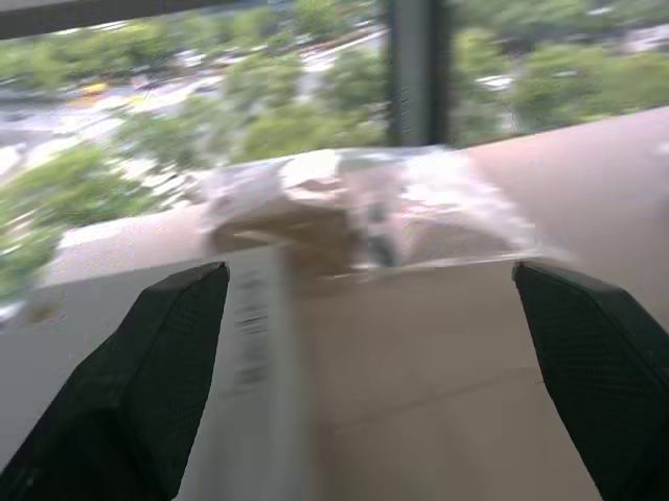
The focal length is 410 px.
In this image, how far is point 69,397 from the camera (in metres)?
0.06

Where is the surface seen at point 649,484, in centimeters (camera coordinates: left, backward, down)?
(-4.7, -6.1, 3.5)

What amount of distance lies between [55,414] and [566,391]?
87mm

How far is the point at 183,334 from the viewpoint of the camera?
0.240 feet

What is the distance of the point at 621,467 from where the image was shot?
0.209ft

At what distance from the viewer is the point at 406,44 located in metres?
0.75

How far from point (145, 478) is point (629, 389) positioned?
2.91 inches

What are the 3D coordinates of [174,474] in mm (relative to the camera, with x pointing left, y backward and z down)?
(27, -68, 37)

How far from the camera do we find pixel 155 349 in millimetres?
62

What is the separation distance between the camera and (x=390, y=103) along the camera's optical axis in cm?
81.0

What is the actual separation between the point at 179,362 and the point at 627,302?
0.08 metres

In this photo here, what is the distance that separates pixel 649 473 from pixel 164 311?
0.08 meters

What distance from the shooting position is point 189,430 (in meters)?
0.08

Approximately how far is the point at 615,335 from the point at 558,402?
24mm

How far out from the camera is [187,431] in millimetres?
75

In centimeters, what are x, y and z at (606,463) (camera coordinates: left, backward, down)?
(-4.5, -6.7, 3.5)

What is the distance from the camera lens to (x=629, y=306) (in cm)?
6.8
